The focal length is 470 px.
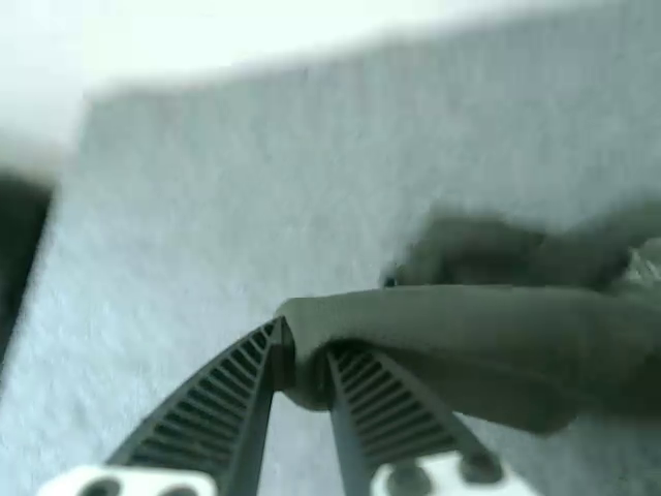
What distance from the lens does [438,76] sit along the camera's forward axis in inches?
17.60

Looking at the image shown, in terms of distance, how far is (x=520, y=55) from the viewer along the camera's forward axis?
0.43 metres

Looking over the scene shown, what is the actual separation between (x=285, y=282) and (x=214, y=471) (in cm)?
33.2

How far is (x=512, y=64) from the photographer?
427 millimetres

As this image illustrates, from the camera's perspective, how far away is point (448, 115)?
426mm

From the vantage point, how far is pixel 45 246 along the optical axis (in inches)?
20.62

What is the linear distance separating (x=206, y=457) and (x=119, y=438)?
37.5 centimetres

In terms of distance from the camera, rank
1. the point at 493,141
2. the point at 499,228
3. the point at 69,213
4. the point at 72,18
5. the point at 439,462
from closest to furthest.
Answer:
1. the point at 439,462
2. the point at 499,228
3. the point at 493,141
4. the point at 72,18
5. the point at 69,213

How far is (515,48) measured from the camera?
1.419 feet

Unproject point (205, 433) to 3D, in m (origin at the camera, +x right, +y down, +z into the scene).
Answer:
(-0.023, 0.034, 0.087)

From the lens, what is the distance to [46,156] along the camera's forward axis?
70.0 cm

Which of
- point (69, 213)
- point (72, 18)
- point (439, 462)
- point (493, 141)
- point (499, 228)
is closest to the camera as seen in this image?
point (439, 462)

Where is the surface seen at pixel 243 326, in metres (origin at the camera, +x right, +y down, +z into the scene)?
(-0.074, 0.067, 0.405)

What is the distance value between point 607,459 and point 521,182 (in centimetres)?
20.6

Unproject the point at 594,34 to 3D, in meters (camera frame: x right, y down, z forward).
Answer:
(0.235, -0.189, 0.412)

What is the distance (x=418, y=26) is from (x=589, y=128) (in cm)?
19.4

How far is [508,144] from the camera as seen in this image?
396 mm

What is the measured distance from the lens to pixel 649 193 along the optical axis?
346 mm

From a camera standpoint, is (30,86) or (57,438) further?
(30,86)

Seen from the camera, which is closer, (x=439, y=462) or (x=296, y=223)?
(x=439, y=462)

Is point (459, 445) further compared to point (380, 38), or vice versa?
point (380, 38)

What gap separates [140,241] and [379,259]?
0.827 ft

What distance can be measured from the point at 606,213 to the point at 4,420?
0.56 meters
